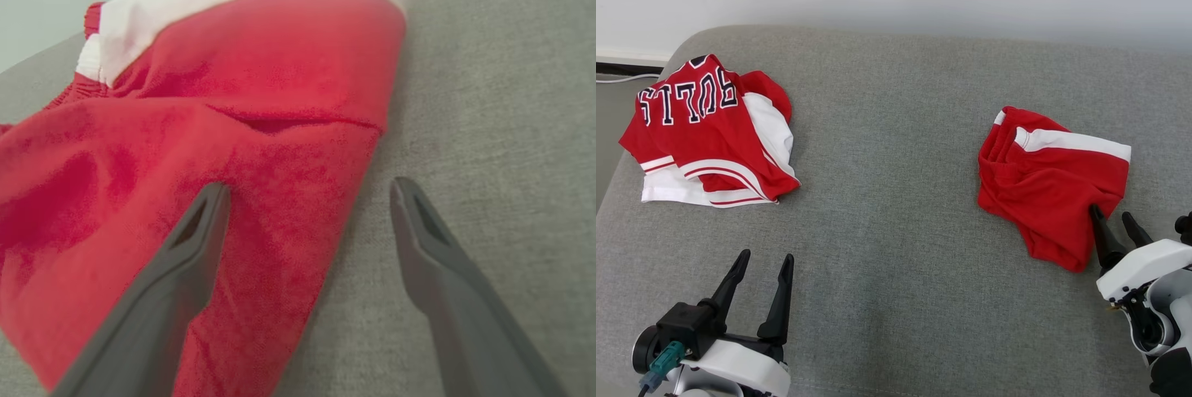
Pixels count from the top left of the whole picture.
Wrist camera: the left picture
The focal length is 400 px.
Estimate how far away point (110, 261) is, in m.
0.11
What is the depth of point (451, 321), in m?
0.07
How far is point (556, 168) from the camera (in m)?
0.10
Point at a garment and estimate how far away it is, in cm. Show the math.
Position in the image: (240, 98)
Edge pixels: (7, 337), (401, 42)
Apparent size = √((401 - 7)² + (337 - 42)²) = 492 px
True size ≈ 15.5 cm
Depth = focal length · true size / apparent size = 400 · 15.5 / 492 = 12.6 cm
